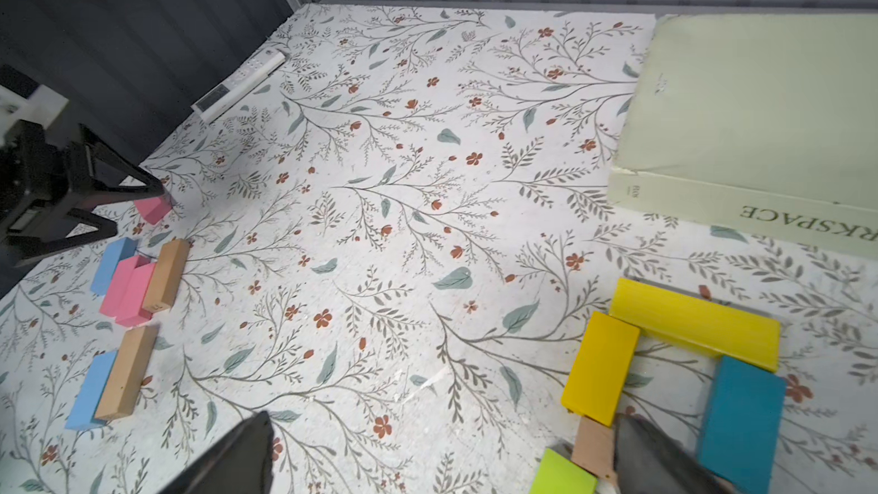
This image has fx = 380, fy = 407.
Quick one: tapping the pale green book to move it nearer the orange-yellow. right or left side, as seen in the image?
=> right
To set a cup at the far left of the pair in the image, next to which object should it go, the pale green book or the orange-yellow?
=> the orange-yellow
